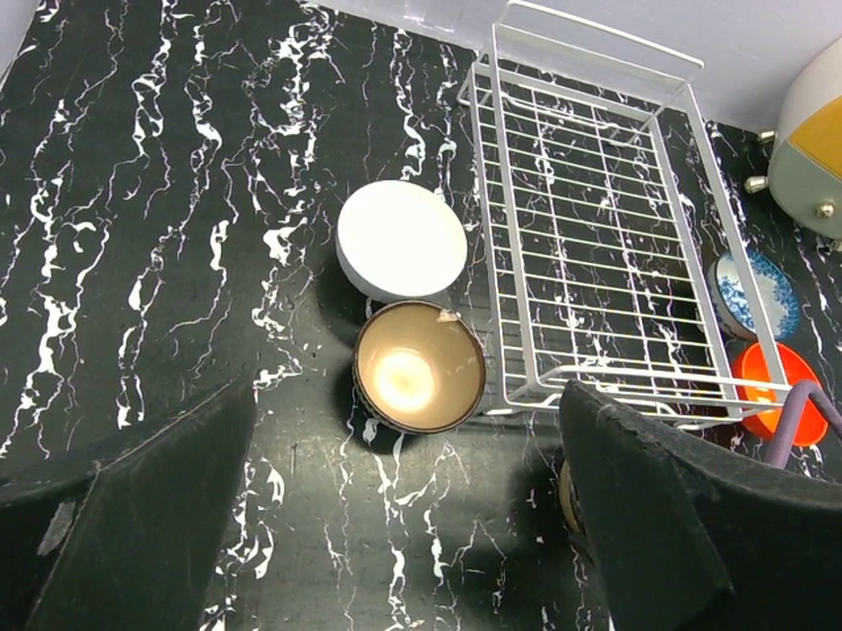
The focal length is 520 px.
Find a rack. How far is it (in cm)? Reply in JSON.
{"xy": [600, 301], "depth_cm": 57.9}
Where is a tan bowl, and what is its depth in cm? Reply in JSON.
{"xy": [419, 367], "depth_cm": 46.3}
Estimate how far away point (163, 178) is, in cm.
47.5
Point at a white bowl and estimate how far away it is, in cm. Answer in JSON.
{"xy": [401, 243], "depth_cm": 45.0}
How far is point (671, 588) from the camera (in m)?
0.084
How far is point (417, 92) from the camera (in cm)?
61.9
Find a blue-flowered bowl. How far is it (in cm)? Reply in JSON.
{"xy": [779, 296], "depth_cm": 60.9}
